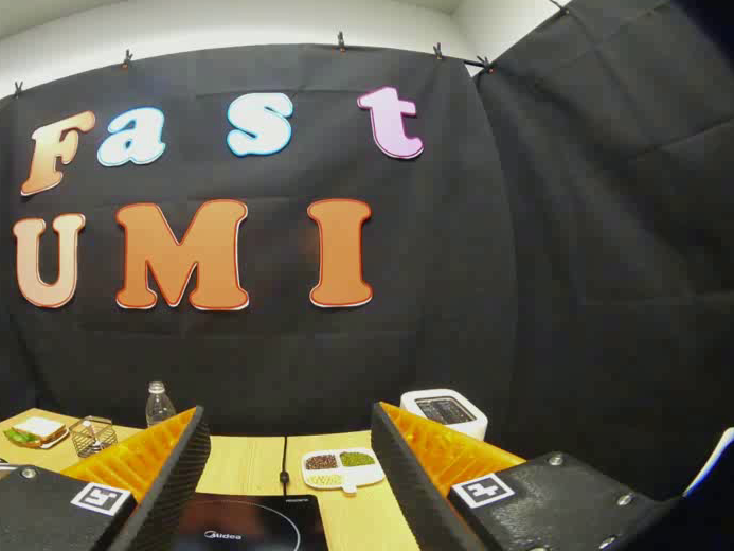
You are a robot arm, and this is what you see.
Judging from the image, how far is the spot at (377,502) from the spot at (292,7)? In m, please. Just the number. 1.882
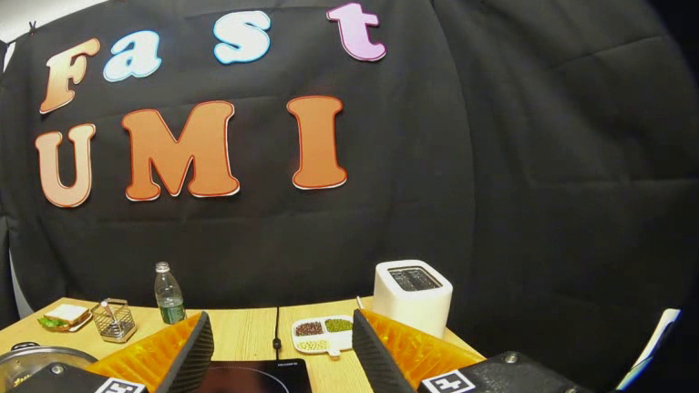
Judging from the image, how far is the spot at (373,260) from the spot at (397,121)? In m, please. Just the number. 0.493
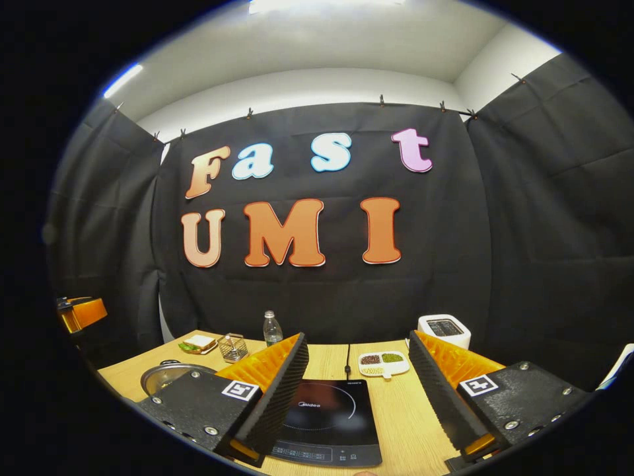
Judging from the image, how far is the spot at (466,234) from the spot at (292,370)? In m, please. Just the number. 0.962
